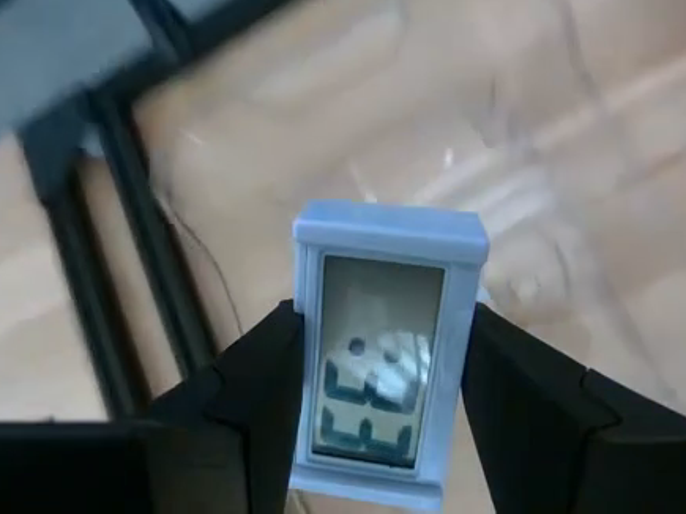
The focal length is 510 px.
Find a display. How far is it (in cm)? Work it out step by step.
Pixel: (380, 294)
Endpoints: (321, 356), (429, 368)
Size in pixels = sqrt((429 - 321)**2 + (368 - 356)**2) = 109 px
True size ~ 2.1 cm
Distance = focal length * true size / size in pixels = 510 * 2.1 / 109 = 9.8 cm
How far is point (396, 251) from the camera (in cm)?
9.2
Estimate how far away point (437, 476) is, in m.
0.105
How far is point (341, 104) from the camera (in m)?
0.314
